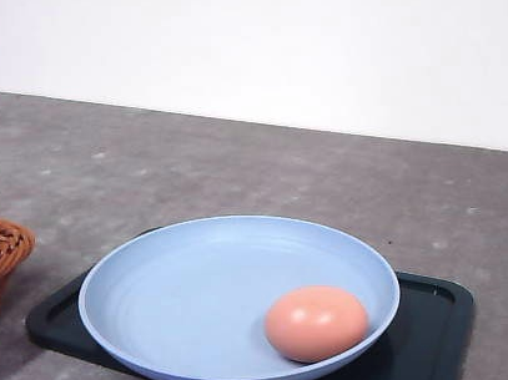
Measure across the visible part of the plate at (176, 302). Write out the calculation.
True size ≈ 18.8 cm
Edge pixels: (79, 304), (397, 304)
Size in pixels = 397 − 79 = 318 px
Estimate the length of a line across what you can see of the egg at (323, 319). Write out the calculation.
True size ≈ 5.7 cm
Edge pixels: (268, 338), (362, 306)
Size in pixels = √((362 − 268)² + (338 − 306)²) = 99 px
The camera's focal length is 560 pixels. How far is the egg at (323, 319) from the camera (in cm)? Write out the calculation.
Depth = focal length × true size / size in pixels = 560 × 5.7 / 99 = 32.2 cm
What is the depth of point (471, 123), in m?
0.69
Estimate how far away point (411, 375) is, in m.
0.32
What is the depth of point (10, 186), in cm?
57.5
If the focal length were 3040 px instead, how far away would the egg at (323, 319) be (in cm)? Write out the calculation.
Depth = focal length × true size / size in pixels = 3040 × 5.7 / 99 = 175.0 cm
